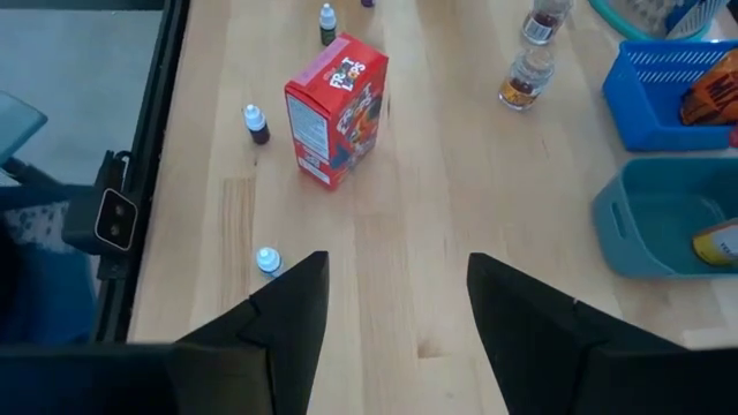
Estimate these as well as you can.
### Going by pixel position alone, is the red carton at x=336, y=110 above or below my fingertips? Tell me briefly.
In the frame, the red carton at x=336, y=110 is above the fingertips.

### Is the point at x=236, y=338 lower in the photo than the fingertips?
Yes.

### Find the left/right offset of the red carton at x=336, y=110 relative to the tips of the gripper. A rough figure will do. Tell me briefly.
3 cm to the left.

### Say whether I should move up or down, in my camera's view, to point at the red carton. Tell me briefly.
Needs to go up.

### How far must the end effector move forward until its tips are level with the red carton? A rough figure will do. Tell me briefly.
The red carton: 17 cm.

